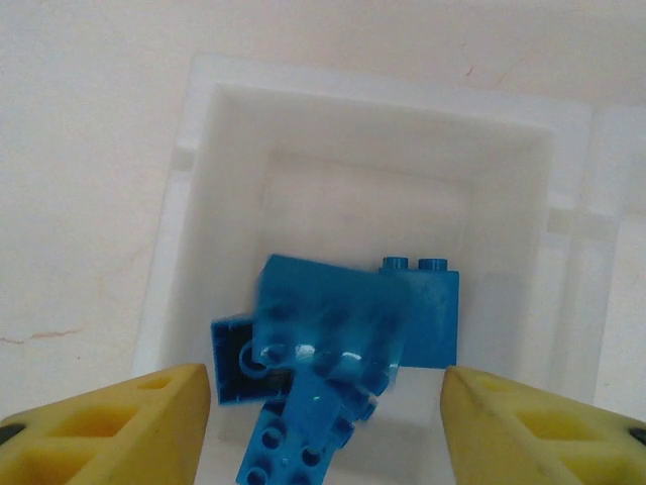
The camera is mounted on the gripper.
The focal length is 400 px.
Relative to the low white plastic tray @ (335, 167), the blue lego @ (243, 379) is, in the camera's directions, 3.6 cm left, 8.8 cm down and 4.2 cm back.
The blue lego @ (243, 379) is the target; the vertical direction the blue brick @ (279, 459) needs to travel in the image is up.
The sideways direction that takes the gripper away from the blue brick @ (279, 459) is right.
